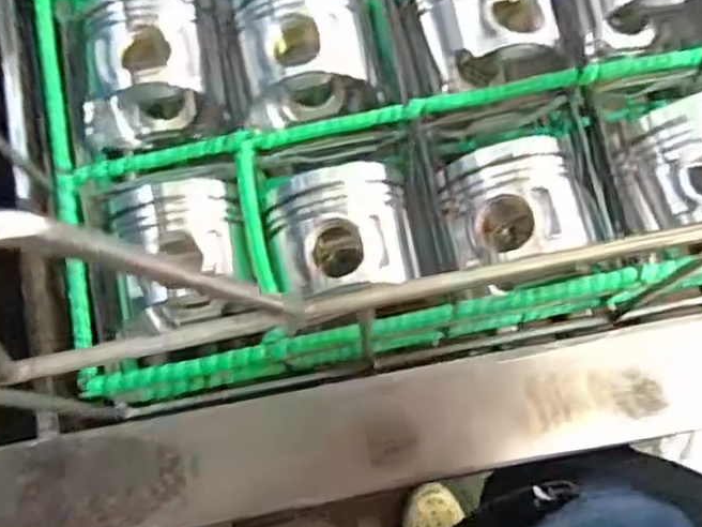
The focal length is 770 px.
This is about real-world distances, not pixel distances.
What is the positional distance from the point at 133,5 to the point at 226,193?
6.68 inches

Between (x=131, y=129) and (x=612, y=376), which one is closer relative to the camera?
(x=612, y=376)

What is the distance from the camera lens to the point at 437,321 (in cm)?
62.7

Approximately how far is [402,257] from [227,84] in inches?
7.43

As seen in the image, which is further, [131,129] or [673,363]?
[131,129]

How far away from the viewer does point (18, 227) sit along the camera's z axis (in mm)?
217

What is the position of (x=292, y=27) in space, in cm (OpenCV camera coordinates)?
(-4.1, -16.9, 56.1)

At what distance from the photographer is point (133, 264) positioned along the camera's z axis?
25.0 cm

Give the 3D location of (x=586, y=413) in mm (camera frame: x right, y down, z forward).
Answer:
(180, 115, 575)

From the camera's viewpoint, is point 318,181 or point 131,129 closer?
point 318,181

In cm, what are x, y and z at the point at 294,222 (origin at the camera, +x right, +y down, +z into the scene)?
(-4.0, -2.9, 55.5)

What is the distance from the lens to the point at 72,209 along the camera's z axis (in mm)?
569

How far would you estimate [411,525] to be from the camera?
119.3cm

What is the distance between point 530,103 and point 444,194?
0.111m

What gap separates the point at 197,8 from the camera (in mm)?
604

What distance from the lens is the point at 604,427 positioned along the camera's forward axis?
56.8cm

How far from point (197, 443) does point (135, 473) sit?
5.1 centimetres

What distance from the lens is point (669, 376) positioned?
572 millimetres

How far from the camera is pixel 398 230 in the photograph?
553 mm

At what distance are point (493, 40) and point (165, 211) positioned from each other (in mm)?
270
